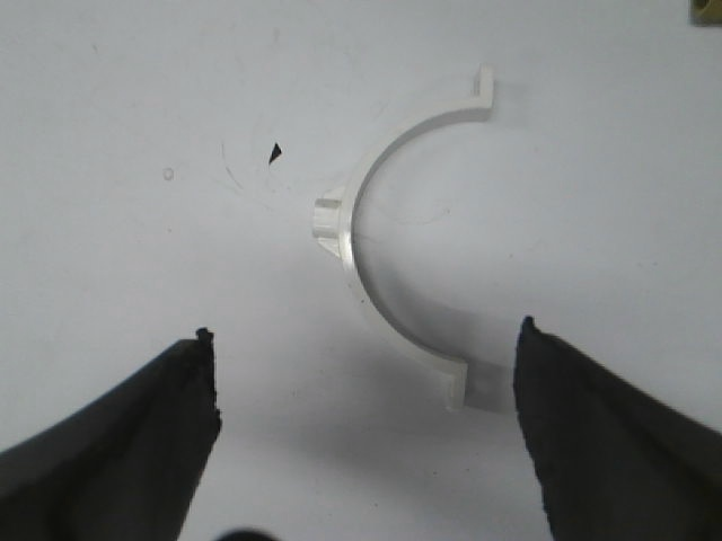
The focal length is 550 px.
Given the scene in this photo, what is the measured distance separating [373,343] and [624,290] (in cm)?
11.5

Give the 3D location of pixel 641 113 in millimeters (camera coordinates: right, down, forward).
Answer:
(128, -61, 256)

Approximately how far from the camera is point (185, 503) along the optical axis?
0.334ft

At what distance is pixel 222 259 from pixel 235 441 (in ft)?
0.271

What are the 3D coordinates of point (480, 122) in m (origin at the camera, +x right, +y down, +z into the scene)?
(0.055, -0.058, 0.259)

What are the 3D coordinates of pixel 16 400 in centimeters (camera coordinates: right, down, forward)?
(-16.0, 7.2, 25.8)

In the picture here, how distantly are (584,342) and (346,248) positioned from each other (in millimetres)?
114

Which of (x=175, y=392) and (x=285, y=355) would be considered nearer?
(x=175, y=392)

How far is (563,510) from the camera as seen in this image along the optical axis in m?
0.098

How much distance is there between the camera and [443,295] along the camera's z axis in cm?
25.3

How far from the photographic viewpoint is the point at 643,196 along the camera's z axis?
0.829 ft

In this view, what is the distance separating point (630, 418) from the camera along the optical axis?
8.1 cm

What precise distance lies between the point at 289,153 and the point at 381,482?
15.6cm

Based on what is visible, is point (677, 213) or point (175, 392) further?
point (677, 213)

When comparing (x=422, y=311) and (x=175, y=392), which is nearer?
(x=175, y=392)

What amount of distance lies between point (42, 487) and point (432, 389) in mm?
202

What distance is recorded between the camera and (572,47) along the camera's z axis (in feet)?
0.855

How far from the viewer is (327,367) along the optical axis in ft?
0.829

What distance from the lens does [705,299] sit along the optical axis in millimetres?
248

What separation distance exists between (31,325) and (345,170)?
6.44 inches

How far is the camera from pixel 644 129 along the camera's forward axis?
25.5cm
